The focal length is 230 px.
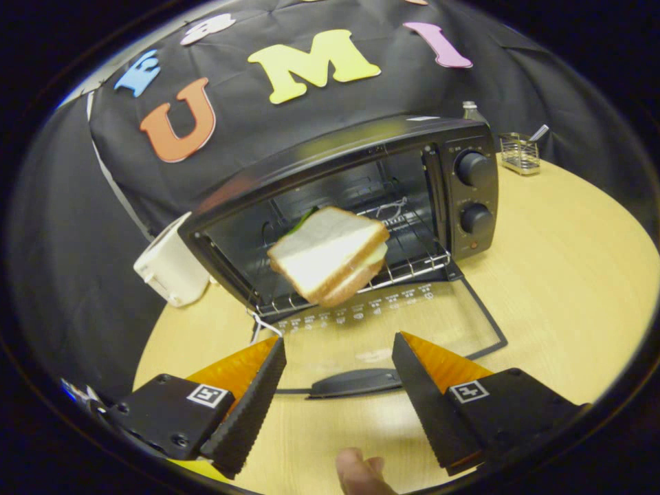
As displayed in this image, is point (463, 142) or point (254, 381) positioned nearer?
point (254, 381)

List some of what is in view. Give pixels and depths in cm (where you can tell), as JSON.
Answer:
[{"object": "sandwich", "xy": [328, 254], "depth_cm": 19.6}, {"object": "worktop", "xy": [580, 289]}, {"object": "white appliance", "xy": [171, 269], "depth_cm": 36.7}, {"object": "oven", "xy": [367, 207]}, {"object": "wire rack", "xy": [415, 265]}, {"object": "small wire basket", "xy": [520, 152]}]

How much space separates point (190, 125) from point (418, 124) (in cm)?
68.5

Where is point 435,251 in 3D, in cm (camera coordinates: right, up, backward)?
(11.8, -0.4, -23.4)

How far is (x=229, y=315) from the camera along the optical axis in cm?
33.2

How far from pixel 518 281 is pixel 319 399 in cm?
26.2

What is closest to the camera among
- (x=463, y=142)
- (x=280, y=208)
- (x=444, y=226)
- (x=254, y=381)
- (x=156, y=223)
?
(x=254, y=381)

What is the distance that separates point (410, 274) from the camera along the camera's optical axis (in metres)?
0.22

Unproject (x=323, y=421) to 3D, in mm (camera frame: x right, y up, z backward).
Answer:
(-8, -187, -150)

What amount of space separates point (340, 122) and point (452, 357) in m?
0.62

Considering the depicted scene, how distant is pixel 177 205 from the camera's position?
0.63 meters

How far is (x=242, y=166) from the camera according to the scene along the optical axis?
1.893 ft

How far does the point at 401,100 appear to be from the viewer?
18.65 inches

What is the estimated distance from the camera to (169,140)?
51.0cm

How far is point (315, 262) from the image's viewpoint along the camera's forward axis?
0.645 ft

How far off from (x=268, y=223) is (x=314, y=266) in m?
0.21

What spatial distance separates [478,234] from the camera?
190 millimetres

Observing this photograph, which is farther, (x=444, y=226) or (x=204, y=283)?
(x=204, y=283)
